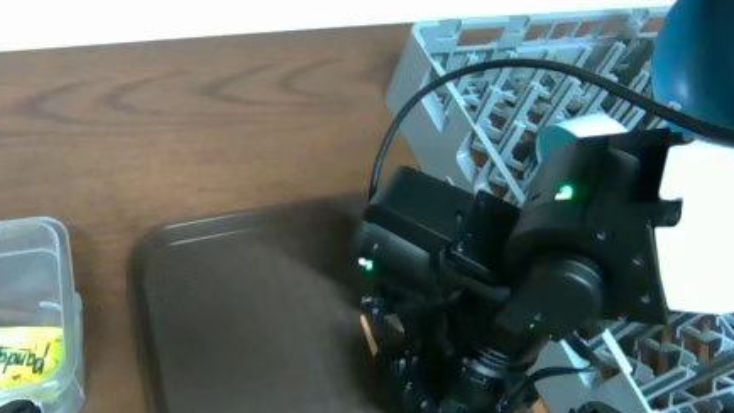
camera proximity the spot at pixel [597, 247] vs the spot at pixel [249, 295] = spot at pixel [597, 247]
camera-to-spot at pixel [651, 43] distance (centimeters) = 74.1
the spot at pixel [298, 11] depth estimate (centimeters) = 72.2
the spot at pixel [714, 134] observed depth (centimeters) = 25.3
